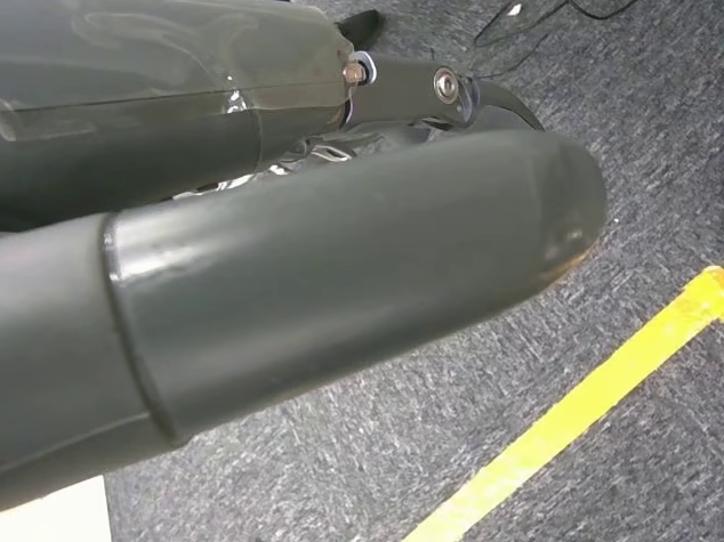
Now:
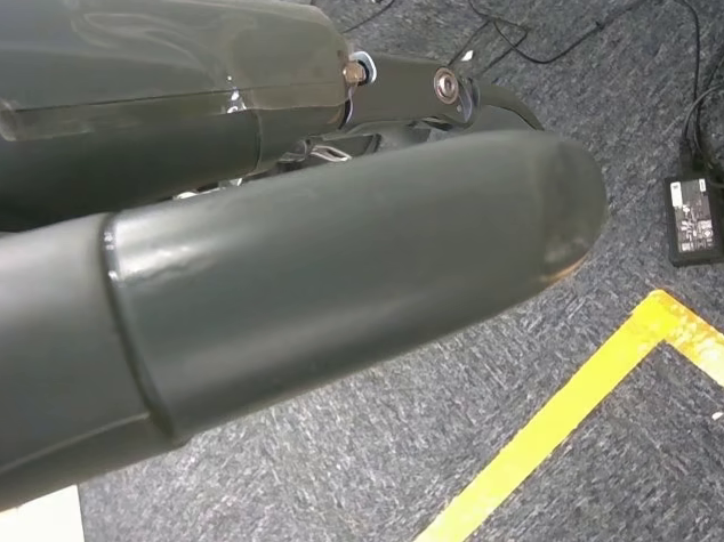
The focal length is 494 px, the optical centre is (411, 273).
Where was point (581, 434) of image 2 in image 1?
[621, 411]
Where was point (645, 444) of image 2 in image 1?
[691, 426]
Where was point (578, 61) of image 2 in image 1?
[638, 17]
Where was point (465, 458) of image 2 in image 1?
[494, 429]
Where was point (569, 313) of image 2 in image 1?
[614, 286]
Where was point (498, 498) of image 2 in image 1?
[528, 471]
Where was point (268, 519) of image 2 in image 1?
[288, 478]
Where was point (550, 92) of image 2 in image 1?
[605, 51]
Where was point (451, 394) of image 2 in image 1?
[483, 363]
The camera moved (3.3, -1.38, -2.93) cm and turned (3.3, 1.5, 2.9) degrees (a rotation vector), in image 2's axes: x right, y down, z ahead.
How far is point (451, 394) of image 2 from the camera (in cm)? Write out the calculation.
Match in image 1: (483, 363)
Lens distortion: small
Without the rotation = (483, 363) rotated by (-3.3, -1.5, -2.9) degrees = (476, 389)
Shift in x = 476 - 451 = 25 px
Pixels from centre = 476 - 411 = 65 px
Depth = (focal length * move right - pixels from centre * move ahead) / shift = (494 * 3.3 - 65 * (-2.93)) / 25 = (1630.2 - (-190.45)) / 25 = 1820.65 / 25 = 72.8 cm
